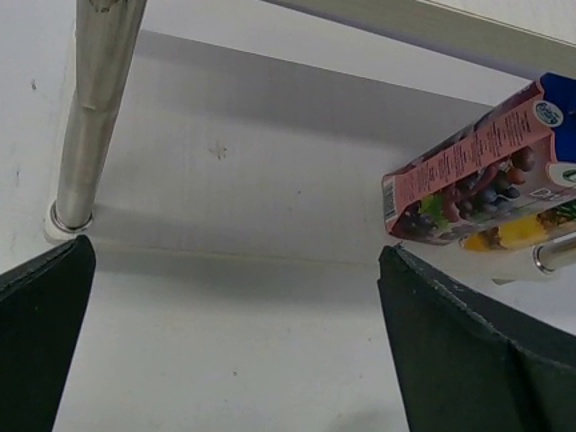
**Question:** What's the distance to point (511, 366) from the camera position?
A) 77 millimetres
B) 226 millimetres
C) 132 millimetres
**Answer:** A)

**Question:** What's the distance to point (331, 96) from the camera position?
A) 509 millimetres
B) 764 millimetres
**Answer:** A)

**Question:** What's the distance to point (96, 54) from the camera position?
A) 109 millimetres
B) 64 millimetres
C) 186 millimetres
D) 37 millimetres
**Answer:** C)

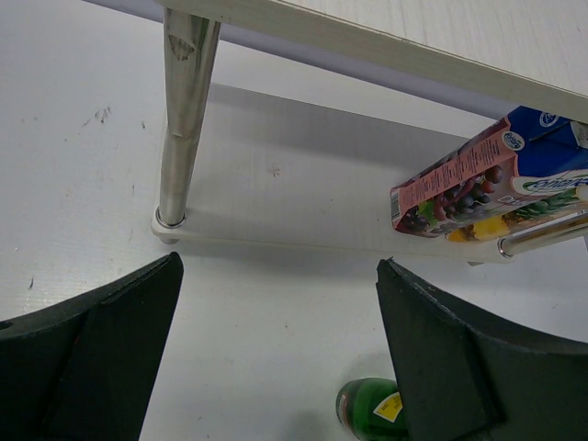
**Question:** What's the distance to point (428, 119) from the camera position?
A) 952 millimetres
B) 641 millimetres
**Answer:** B)

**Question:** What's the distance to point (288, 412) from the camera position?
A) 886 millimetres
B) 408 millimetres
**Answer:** B)

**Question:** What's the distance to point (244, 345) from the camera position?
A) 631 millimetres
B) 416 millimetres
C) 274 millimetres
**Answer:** B)

